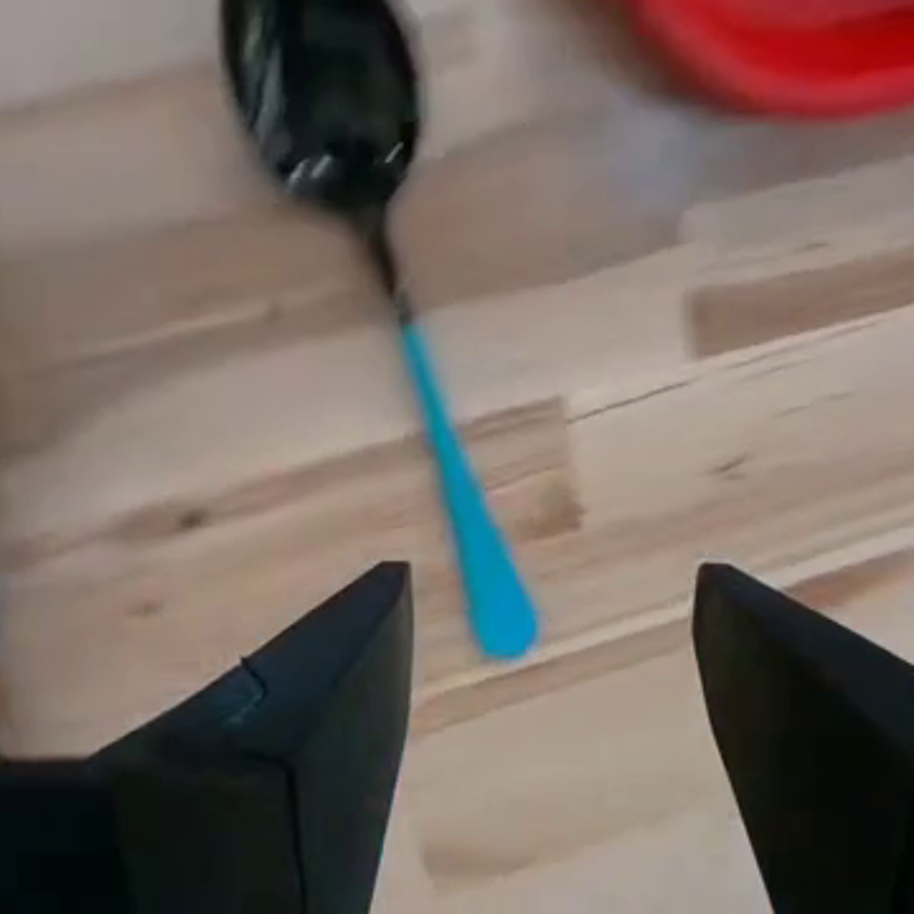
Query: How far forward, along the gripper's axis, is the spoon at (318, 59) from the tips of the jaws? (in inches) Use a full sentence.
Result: Measured along the approach axis, the fingertips are short of the spoon at (318, 59) by 4.2 inches.
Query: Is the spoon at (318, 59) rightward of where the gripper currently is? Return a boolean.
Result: False
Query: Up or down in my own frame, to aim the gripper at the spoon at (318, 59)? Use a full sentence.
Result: In the gripper's own frame, pointing straight at the spoon at (318, 59) requires the gripper to move up.
